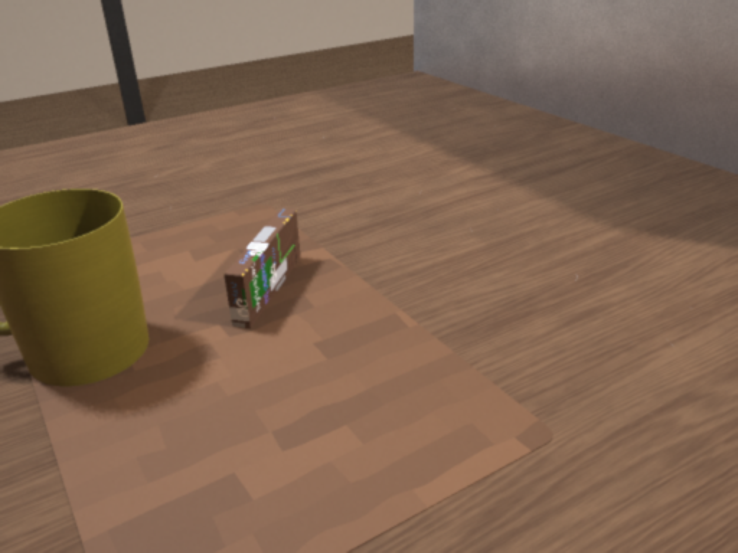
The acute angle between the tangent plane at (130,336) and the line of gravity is 3 deg.
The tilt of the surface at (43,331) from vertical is 2 deg.
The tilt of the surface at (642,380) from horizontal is 0 deg.
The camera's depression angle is 30 deg.
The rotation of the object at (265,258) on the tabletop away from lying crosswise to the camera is 76 deg.
